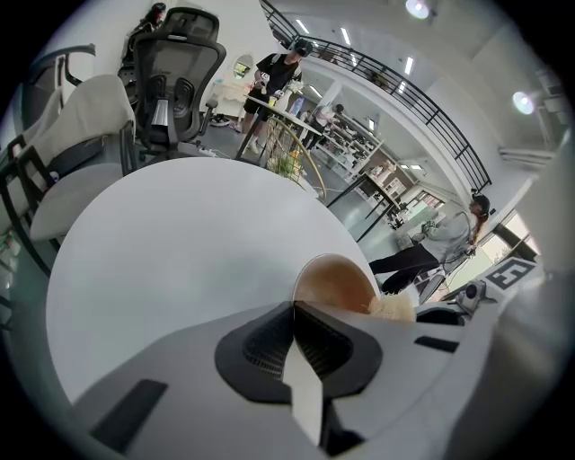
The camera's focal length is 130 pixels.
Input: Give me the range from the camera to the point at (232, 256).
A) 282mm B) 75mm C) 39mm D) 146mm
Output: D
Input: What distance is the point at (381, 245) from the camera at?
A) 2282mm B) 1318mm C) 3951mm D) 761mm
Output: A
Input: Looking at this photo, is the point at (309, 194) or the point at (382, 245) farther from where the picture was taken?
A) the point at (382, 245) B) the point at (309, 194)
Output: A
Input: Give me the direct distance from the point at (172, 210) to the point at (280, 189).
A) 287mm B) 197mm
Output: B
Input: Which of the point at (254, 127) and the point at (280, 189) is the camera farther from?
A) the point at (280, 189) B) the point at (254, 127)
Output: B
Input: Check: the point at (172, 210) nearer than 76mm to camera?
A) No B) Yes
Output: A
